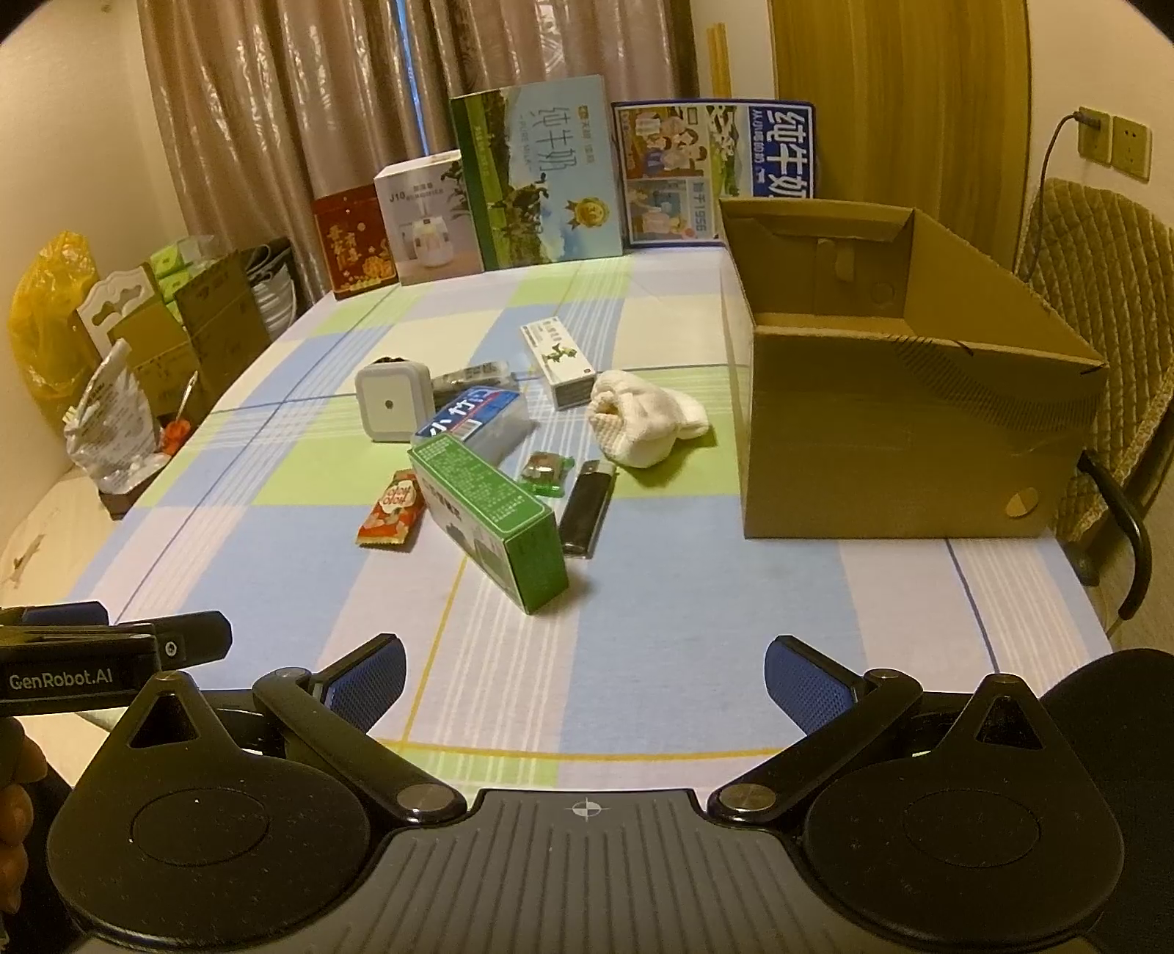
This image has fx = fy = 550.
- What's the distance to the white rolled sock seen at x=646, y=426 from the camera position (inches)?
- About 13.2 in from the camera.
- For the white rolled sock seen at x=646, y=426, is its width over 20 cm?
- No
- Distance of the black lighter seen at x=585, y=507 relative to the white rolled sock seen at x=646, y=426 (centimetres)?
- roughly 6.2 cm
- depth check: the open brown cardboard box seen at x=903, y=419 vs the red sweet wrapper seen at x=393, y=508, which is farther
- The red sweet wrapper is deeper.
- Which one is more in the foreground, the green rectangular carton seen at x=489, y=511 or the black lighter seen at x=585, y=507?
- I'd say the green rectangular carton.
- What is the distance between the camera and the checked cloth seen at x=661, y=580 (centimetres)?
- About 29.7 cm.
